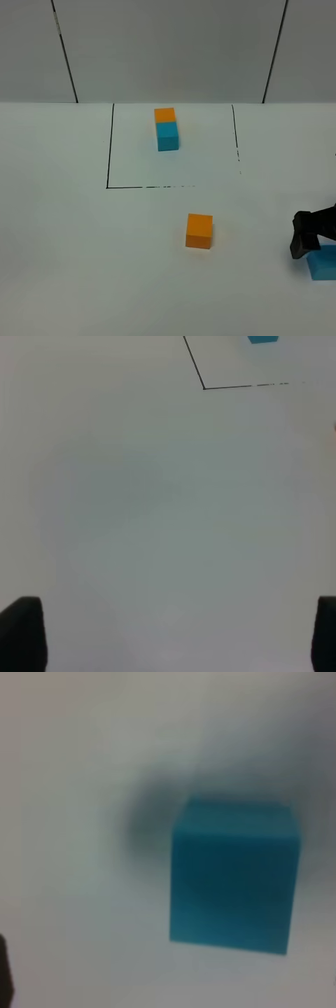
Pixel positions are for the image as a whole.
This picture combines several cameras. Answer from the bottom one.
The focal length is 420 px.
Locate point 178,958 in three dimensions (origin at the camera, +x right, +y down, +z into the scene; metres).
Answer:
(0.004, 0.052, 0.187)

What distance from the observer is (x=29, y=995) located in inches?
8.23

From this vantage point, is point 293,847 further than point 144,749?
No

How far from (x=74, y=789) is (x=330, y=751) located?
0.10 meters

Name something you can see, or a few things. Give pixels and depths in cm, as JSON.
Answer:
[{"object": "cube", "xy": [233, 875], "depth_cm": 13.5}]

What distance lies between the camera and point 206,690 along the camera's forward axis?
15.6 cm

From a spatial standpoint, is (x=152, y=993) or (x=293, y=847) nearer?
(x=293, y=847)

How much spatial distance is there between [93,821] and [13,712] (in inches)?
2.15

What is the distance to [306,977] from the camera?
6.93 inches

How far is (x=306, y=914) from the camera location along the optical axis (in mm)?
170

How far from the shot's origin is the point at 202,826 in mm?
140

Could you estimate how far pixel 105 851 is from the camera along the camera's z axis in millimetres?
181

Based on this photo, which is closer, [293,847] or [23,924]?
[293,847]

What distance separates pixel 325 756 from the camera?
0.15m

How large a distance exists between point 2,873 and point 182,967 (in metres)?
0.09

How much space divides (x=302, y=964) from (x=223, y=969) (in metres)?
0.03

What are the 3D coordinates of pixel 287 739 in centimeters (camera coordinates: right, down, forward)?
(4.4, -3.7, 15.8)

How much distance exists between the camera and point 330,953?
6.75 inches
